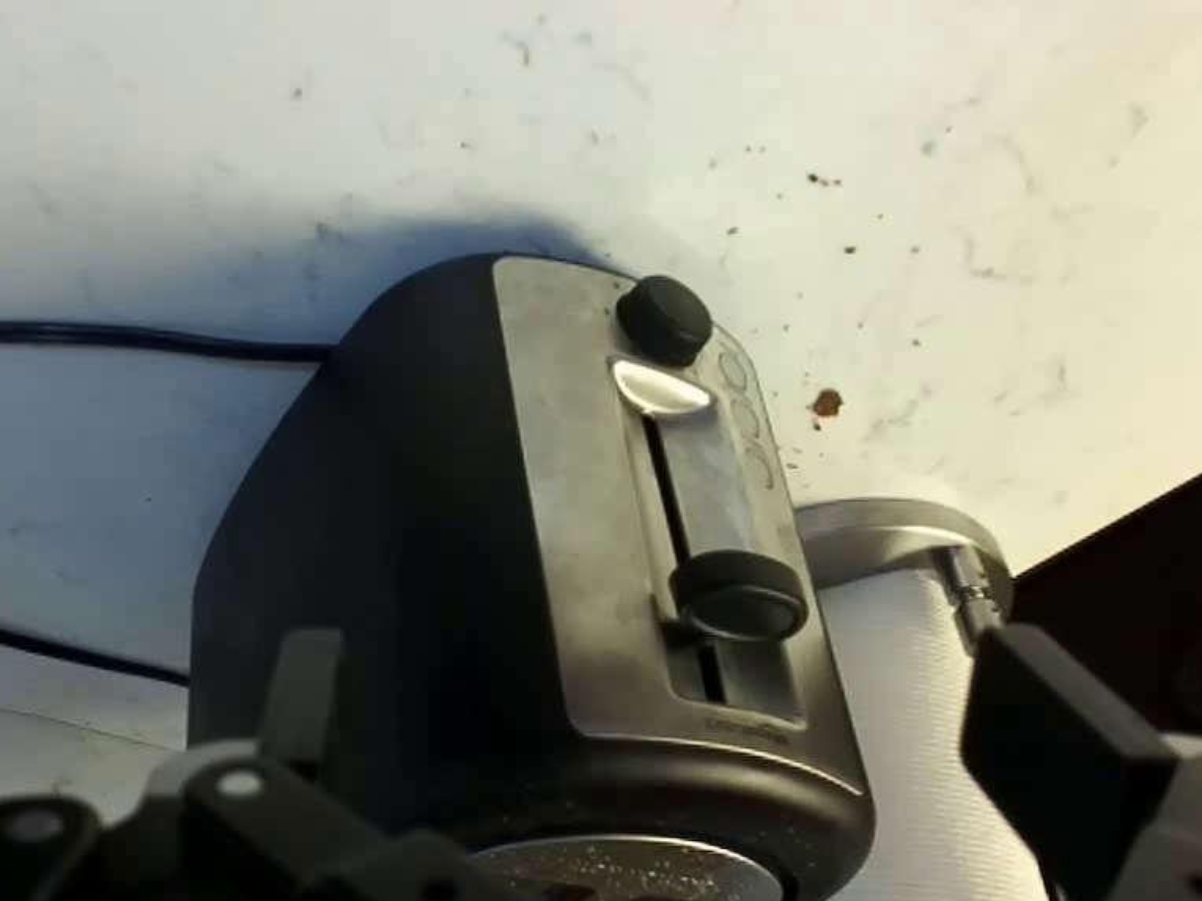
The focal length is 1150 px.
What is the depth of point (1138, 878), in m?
0.09
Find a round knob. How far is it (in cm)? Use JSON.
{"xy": [663, 321], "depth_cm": 33.4}
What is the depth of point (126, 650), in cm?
53.4
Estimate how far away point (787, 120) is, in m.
0.34
